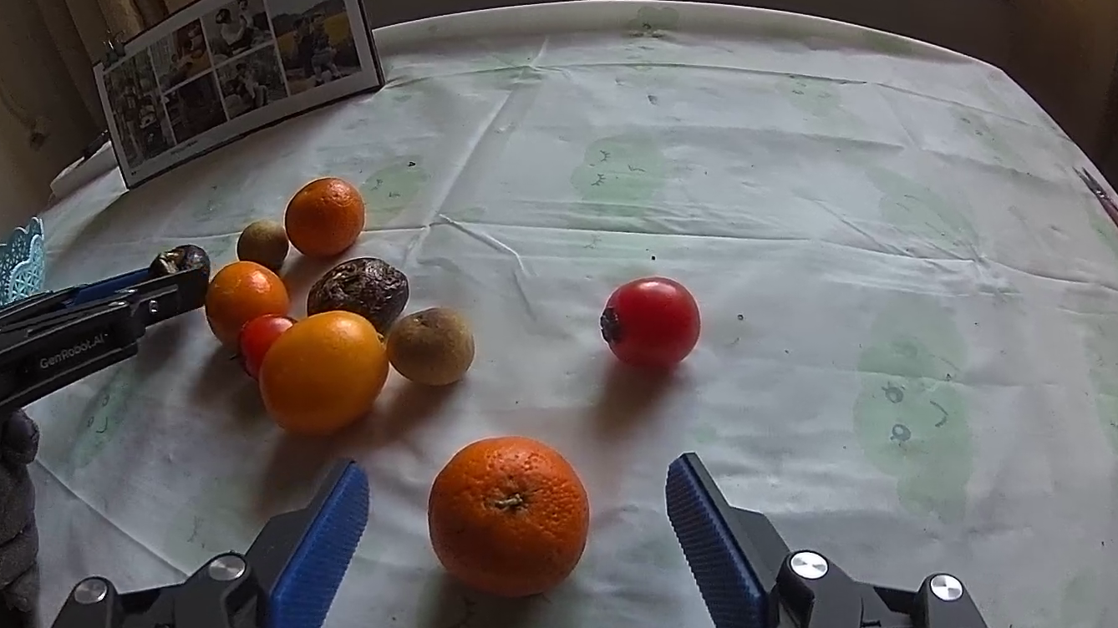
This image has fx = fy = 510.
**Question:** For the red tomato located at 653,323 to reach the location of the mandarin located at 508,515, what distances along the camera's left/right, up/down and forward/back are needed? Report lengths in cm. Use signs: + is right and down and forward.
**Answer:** -4.0, +4.1, -3.9

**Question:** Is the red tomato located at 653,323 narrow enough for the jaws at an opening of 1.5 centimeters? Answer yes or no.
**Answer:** No.

